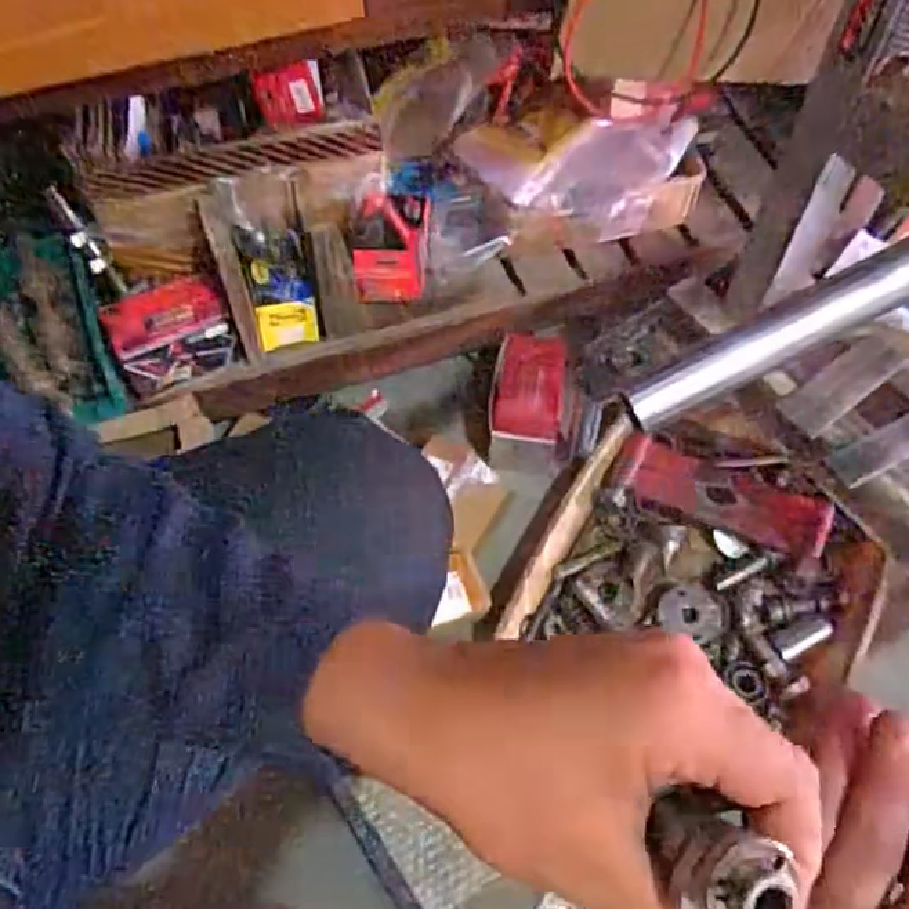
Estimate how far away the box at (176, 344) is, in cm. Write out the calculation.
Edge pixels: (113, 353), (226, 306)
Real span ≈ 10.9 cm
Apparent span = √((226 - 113)² + (353 - 306)²) = 122 px
Focal length ≈ 880 px
Depth = focal length · real span / apparent span = 880 · 10.9 / 122 = 78.6 cm
